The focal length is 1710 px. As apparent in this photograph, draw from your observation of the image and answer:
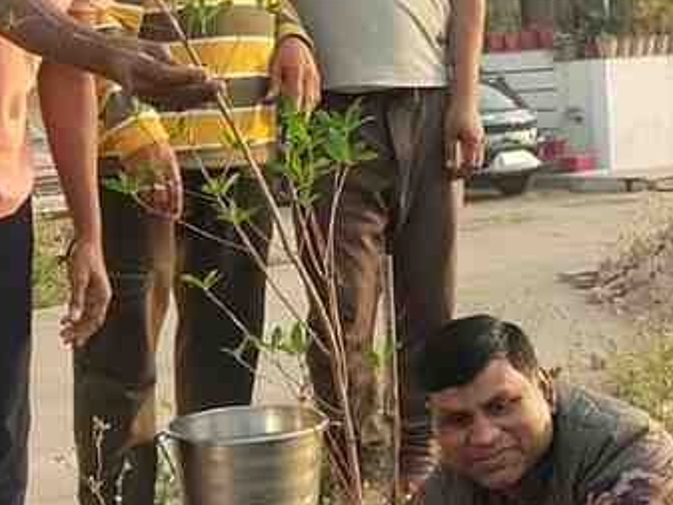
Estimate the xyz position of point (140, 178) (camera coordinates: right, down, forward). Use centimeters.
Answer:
(-39, -15, 347)

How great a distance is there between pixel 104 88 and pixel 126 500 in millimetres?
868

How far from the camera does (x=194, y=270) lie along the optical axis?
386cm

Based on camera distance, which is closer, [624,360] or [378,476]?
[378,476]

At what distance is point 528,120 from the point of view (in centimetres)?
1895

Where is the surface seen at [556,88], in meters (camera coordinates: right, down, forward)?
(2.76, -2.06, 21.27)

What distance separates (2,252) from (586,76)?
60.0 feet

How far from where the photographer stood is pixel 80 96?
333 centimetres

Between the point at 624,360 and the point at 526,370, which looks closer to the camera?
the point at 526,370

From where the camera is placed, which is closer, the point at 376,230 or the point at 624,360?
the point at 376,230

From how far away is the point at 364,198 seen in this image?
3799 millimetres

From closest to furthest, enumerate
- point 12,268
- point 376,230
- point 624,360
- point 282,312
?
point 12,268 → point 376,230 → point 624,360 → point 282,312

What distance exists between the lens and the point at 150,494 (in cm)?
372

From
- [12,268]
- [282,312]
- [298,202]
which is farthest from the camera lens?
[282,312]

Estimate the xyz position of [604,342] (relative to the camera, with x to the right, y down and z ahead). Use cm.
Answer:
(116, 39, 736)

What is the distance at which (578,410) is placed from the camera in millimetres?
2927

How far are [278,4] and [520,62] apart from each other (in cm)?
1832

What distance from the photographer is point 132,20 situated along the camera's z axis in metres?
3.52

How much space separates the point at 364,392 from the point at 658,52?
18.8 metres

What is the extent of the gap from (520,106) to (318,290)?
16.3 m

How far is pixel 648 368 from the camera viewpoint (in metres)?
4.70

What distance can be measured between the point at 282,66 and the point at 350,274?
0.51 m

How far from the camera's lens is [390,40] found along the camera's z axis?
147 inches
